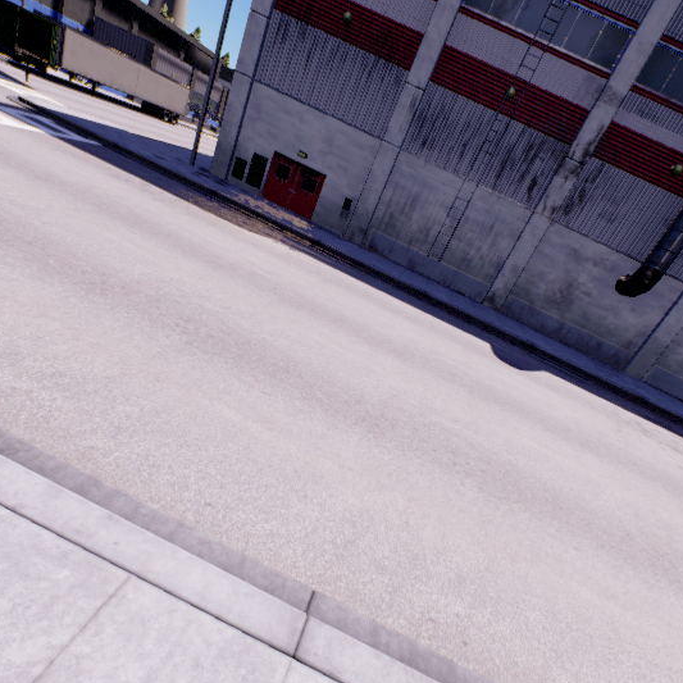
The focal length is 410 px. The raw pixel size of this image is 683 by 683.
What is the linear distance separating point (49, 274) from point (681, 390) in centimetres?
2582

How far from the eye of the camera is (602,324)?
20.1 meters

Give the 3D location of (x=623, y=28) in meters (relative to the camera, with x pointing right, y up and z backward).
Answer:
(11.64, 12.80, -17.15)

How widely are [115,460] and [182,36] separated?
78619 mm

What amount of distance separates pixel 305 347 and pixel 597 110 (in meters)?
18.3

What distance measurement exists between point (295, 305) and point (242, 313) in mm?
1916

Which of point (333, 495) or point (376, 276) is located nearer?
point (333, 495)

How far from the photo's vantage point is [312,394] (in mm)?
6574

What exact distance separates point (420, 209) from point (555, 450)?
15332 millimetres

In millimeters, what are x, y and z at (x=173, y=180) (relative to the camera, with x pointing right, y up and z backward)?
(-7048, 6769, -18292)

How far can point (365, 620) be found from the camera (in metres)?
3.33

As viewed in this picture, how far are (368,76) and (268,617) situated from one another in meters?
22.3

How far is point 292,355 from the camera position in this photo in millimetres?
7560

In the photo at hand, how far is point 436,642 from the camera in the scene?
3.45 m

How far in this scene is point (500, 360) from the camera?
13.3m

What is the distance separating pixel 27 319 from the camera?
5.49 meters

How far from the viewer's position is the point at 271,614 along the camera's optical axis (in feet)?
9.47

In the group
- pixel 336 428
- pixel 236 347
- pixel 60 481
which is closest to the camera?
pixel 60 481

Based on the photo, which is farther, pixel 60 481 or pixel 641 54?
pixel 641 54

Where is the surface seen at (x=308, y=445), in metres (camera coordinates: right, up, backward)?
(-0.42, -1.38, -5.33)

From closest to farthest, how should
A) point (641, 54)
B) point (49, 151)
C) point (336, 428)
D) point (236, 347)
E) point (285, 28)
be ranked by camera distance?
point (336, 428) → point (236, 347) → point (49, 151) → point (641, 54) → point (285, 28)

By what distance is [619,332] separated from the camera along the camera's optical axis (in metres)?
20.0

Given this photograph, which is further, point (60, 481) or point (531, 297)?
point (531, 297)
